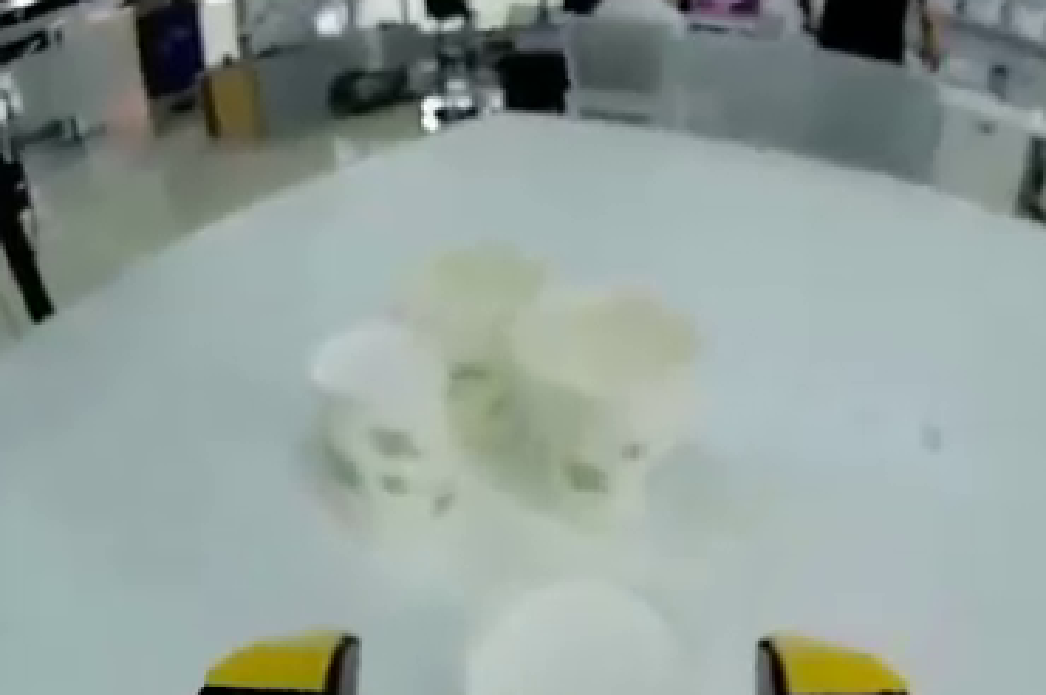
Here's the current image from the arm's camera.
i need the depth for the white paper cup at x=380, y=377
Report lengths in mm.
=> 215 mm
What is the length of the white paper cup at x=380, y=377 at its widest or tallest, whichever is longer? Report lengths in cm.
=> 8.5 cm
